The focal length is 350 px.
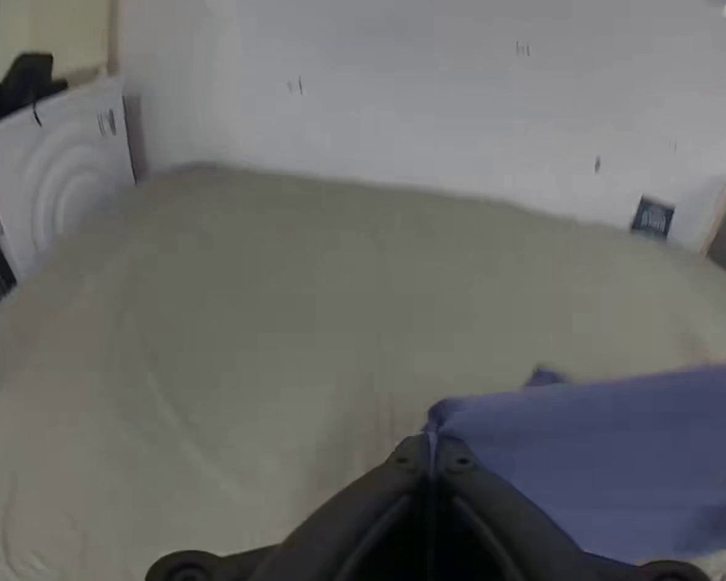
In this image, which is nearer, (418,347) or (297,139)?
(418,347)

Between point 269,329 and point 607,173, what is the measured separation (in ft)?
3.608

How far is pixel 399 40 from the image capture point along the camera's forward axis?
81.3 cm

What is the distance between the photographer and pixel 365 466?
34.8 cm

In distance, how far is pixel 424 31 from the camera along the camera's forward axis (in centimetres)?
78.5

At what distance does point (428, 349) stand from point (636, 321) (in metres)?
0.458

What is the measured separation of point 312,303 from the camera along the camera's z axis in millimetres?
553

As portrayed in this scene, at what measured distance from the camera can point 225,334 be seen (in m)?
0.491

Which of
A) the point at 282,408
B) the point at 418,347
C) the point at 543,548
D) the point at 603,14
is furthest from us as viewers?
the point at 603,14

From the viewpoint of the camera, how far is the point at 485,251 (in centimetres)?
72.8

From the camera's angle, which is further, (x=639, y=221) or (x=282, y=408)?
(x=639, y=221)

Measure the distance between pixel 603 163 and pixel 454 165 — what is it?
499 mm

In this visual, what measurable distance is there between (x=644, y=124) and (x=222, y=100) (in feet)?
4.476

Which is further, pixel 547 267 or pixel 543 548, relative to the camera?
pixel 547 267

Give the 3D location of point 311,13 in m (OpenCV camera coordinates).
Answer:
(-0.188, -0.780, 0.796)

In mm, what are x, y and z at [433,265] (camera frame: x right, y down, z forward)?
(135, -48, 664)

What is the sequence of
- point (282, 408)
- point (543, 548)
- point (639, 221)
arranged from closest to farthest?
1. point (543, 548)
2. point (282, 408)
3. point (639, 221)

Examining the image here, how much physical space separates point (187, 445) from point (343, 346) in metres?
0.245

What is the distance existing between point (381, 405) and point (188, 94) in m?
1.158

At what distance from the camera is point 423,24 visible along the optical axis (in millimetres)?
775

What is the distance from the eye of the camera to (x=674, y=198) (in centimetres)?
88.2

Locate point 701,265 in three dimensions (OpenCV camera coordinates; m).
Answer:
(1.104, -0.092, 0.775)

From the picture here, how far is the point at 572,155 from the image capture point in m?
0.905
